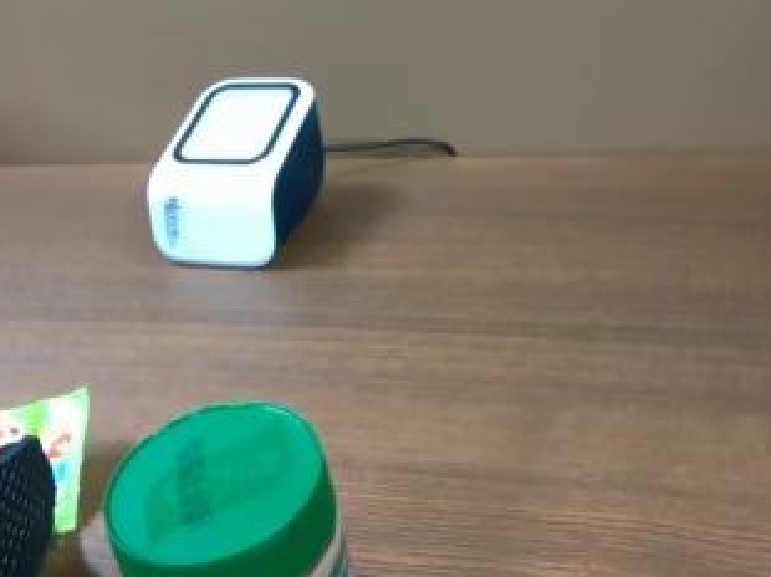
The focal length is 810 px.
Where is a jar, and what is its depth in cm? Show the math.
Location: (225, 526)
Endpoints: (117, 559), (338, 511)
Apparent size = sqrt((338 - 117)**2 + (559 - 511)**2) = 226 px
Physical size ~ 6.1 cm
Distance = focal length * physical size / apparent size = 810 * 6.1 / 226 = 21.9 cm
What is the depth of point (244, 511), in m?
0.223
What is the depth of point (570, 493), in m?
0.327
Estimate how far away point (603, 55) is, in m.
0.598
